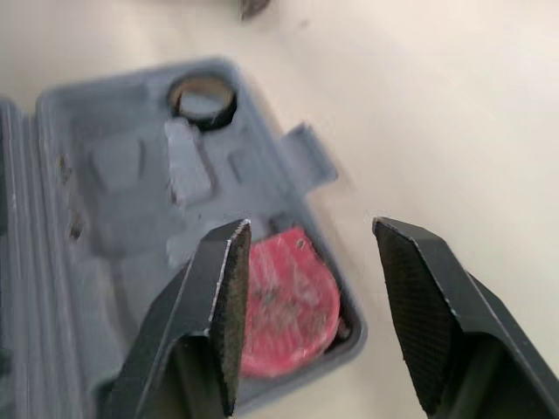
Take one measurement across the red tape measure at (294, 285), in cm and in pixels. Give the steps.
Physical size ≈ 6.4 cm
Edge pixels: (287, 373), (299, 229)
Size in the image = √((299 - 287)² + (373 - 229)²) = 144 px
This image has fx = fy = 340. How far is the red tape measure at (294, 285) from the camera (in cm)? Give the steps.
Distance from the camera = focal length · physical size / size in the image = 340 · 6.4 / 144 = 15.1 cm
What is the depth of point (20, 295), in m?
0.143
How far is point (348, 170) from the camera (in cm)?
21.6
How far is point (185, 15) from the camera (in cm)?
27.3
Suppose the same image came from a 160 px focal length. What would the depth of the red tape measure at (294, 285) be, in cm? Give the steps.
Distance from the camera = focal length · physical size / size in the image = 160 · 6.4 / 144 = 7.1 cm
